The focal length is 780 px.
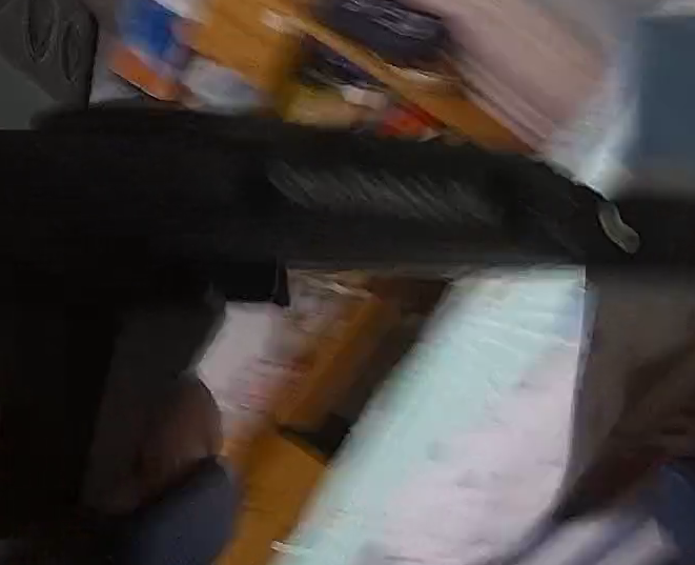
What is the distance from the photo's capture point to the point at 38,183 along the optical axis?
0.352 feet

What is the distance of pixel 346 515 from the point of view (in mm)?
838

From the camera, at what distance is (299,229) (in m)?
0.105

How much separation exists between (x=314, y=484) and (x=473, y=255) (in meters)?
1.816

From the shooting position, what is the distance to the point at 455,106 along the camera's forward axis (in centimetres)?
244.6

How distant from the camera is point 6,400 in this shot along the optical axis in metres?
0.130

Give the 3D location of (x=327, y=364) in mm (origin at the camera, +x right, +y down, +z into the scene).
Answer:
(-57, 225, 2167)

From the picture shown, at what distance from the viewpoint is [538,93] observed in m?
2.437

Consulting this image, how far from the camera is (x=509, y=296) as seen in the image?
0.806 metres

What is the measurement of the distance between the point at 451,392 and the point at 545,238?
0.650m

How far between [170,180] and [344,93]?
8.359ft

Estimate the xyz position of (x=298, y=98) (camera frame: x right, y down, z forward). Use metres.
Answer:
(-0.183, -0.648, 2.734)

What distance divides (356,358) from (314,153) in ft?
7.440

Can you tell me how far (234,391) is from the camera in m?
2.593

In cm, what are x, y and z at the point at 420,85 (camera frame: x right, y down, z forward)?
(21.8, -61.4, 239.8)

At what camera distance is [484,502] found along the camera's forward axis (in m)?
0.310

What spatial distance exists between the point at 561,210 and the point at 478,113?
246.4 cm
